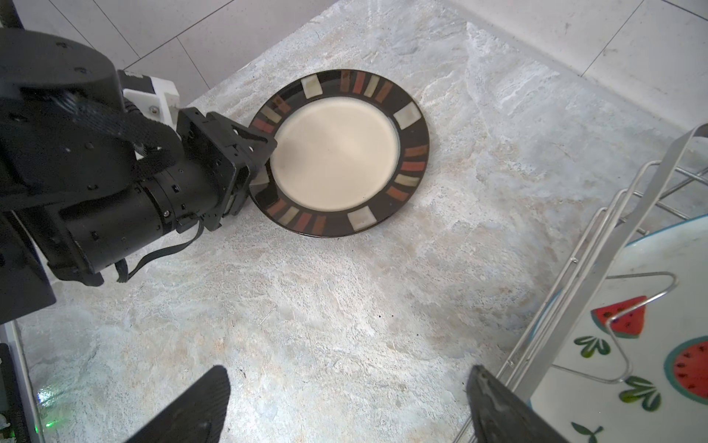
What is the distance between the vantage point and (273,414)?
0.231m

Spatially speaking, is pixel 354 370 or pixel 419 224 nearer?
pixel 354 370

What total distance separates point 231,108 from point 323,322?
317 millimetres

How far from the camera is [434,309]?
247 mm

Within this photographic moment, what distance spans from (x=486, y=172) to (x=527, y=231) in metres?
0.076

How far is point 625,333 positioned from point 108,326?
474 millimetres

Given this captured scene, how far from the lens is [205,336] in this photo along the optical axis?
0.262m

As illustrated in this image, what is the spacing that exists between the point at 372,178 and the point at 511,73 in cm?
24.7

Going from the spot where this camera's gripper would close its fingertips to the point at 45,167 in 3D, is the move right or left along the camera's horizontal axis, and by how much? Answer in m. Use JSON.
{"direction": "left", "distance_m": 0.149}

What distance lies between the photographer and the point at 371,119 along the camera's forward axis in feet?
1.022

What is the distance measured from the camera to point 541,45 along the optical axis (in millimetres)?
360

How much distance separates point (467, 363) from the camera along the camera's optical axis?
0.753ft

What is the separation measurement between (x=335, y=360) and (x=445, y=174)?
22.8 cm

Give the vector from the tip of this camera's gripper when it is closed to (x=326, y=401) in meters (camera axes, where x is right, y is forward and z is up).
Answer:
(-0.012, 0.135, -0.090)

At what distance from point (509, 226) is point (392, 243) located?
12.6 centimetres

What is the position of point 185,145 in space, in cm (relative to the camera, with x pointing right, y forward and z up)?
(-13.6, 21.7, 7.6)

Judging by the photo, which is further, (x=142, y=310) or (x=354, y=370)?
(x=142, y=310)

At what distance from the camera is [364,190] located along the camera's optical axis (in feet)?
0.927

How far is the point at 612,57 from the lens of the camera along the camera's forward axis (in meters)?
0.312

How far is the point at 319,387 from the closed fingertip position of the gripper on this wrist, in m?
0.162

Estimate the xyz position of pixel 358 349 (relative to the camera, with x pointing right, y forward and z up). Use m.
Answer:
(0.018, 0.241, -0.101)

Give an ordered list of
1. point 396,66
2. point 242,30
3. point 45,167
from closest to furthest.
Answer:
point 45,167 → point 396,66 → point 242,30

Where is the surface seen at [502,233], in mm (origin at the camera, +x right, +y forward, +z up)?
(173, 266, 5)

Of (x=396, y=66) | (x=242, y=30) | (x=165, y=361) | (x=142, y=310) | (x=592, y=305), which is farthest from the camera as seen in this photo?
(x=242, y=30)

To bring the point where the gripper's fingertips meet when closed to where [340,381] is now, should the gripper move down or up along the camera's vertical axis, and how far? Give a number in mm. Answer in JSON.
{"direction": "down", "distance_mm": 75}

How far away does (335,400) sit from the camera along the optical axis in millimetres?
229

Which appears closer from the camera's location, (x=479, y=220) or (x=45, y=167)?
(x=45, y=167)
